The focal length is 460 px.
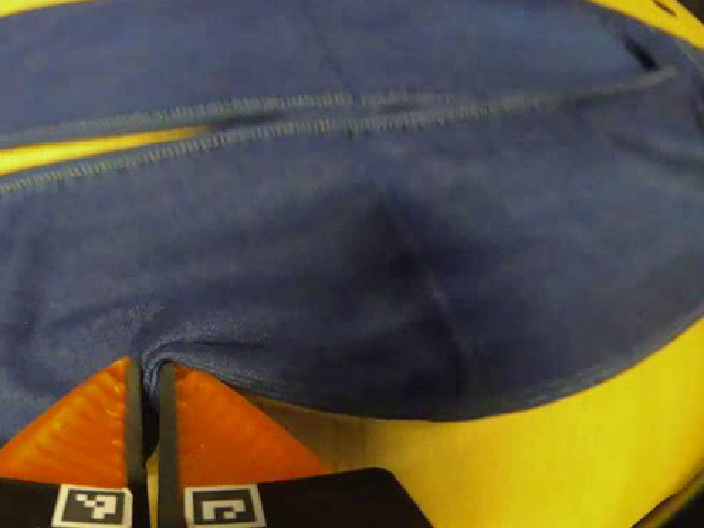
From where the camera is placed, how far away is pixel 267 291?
0.608 feet

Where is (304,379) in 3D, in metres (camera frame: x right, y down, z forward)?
(-0.015, 0.049, 0.166)

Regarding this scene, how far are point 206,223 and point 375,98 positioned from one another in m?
0.134

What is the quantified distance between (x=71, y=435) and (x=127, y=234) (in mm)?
125

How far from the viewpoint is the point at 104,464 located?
8.0 centimetres

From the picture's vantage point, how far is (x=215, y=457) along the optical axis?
0.299 ft

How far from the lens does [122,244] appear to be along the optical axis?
0.184 metres

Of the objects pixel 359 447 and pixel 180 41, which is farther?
pixel 180 41

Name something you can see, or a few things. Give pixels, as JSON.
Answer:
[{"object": "yellow table", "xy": [616, 473]}]

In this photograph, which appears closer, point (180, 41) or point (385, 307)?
point (385, 307)

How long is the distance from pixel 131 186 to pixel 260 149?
0.228 ft

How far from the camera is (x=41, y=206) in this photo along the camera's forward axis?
0.594 feet

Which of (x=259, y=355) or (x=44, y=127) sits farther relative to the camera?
(x=44, y=127)

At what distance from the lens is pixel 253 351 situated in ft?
0.549

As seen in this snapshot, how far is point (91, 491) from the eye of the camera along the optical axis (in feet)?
0.216

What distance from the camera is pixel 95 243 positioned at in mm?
181

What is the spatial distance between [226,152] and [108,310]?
0.352 feet

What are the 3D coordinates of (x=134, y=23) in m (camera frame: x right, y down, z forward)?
(-0.149, -0.204, 0.263)
